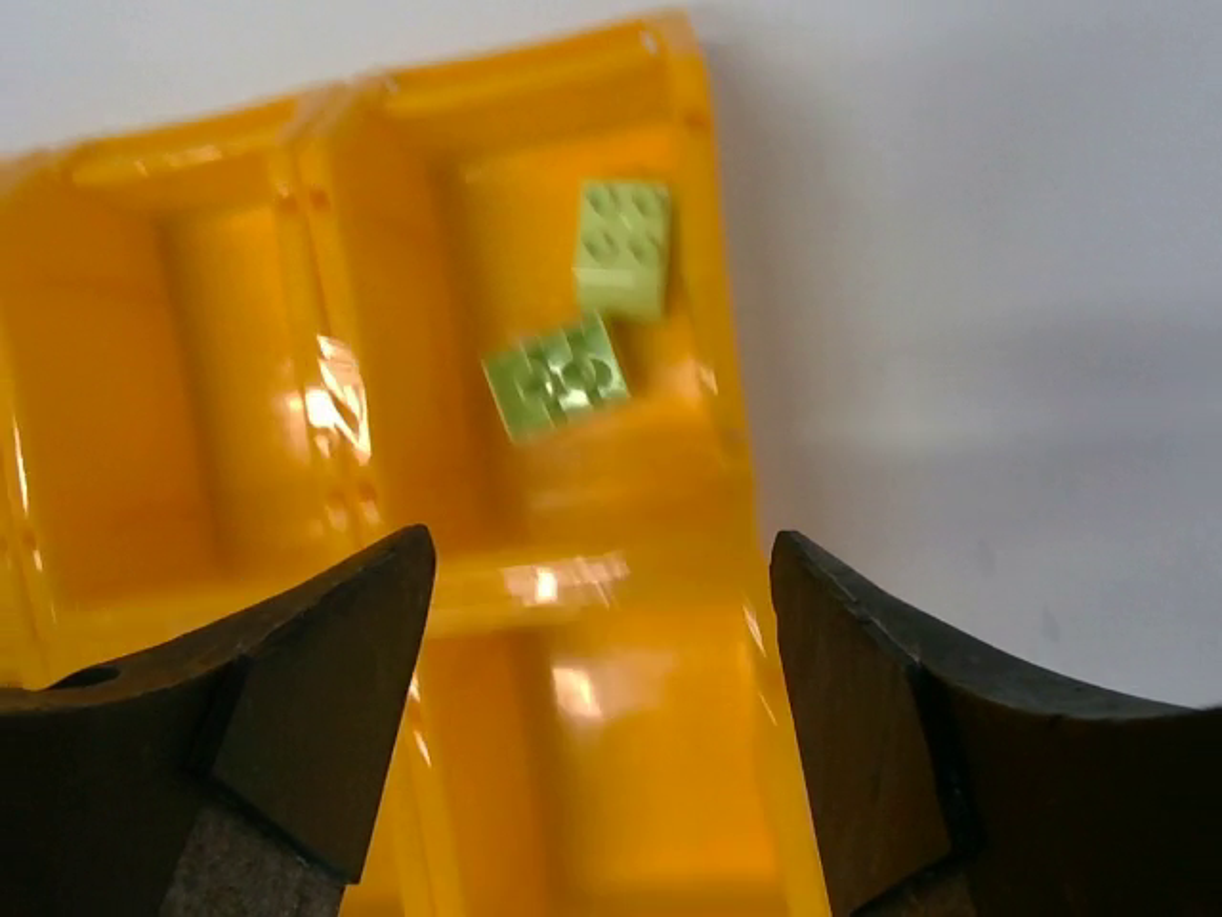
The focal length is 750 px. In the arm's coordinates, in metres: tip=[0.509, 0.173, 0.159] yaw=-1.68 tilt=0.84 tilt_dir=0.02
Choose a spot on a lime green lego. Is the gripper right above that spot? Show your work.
Lime green lego: at (621, 258)
Where the gripper would land: (671, 488)
Error right in the image ≈ -0.015 m
Error up in the image ≈ 0.082 m
Image right, in the arm's axes = (cos(yaw), sin(yaw)) = (cos(-1.68), sin(-1.68)) = (-0.109, -0.994)
Image up, in the arm's axes = (-sin(yaw), cos(yaw)) = (0.994, -0.109)
Move = error right · image right + error up · image up = -0.015 · (-0.109, -0.994) + 0.082 · (0.994, -0.109) = (0.083, 0.006) m
Goal = tip + move = (0.509, 0.173) + (0.083, 0.006) = (0.592, 0.179) m
Length of the move = √(0.083² + 0.006²) = 0.083 m
Lined up (within 0.02 m)? 0.083 ≥ 0.02, so no
